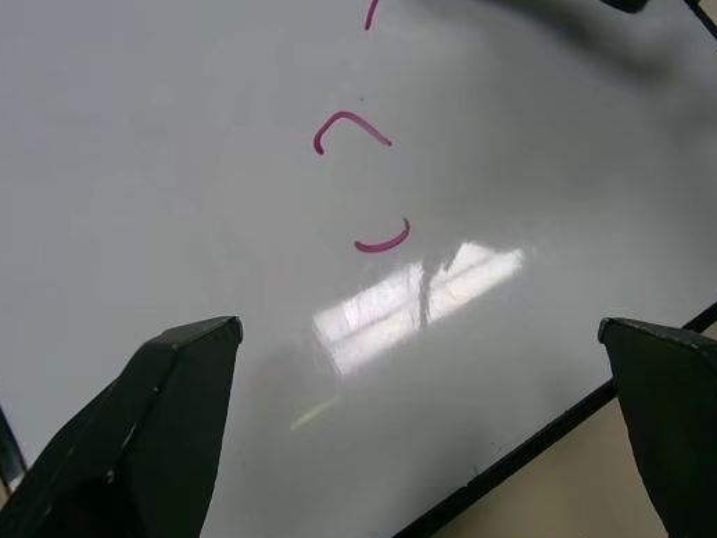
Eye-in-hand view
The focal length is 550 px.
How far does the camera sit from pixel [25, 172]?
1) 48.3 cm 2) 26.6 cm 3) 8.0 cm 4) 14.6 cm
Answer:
4
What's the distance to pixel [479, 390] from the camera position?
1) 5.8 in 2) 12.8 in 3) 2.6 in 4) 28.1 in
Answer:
1
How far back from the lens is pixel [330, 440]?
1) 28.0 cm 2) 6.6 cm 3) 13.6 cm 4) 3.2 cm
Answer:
3
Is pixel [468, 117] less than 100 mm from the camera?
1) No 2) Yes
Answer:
1
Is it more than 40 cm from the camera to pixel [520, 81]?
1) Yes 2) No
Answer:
2
